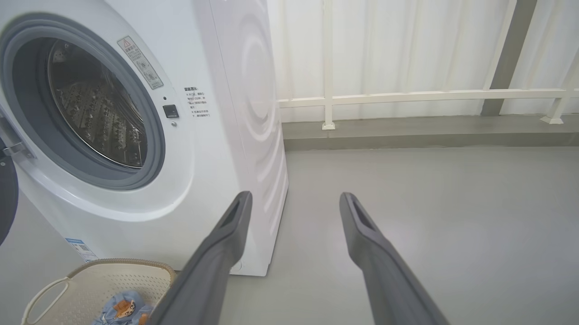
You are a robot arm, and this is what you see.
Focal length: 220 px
### I'd like the distance from the camera to the surface at column 282, row 234. Answer in a sentence.
That's 28.4in.

### The surface at column 313, row 113 is it farther from camera than the white railing at column 407, row 95?
yes

### Depth reading at the surface at column 196, row 276? Tell me briefly.
Roughly 2.5in from the viewpoint.

### Say how much deeper the surface at column 519, row 169 sits than the surface at column 135, row 153. Tell me briefly.
by 6.9in

### What is the depth value of the surface at column 286, row 58? Answer in a sentence.
Its depth is about 45.1in.

### Please report the distance between the lens and the surface at column 383, row 107. Tell me briefly.
51.0in, roughly.

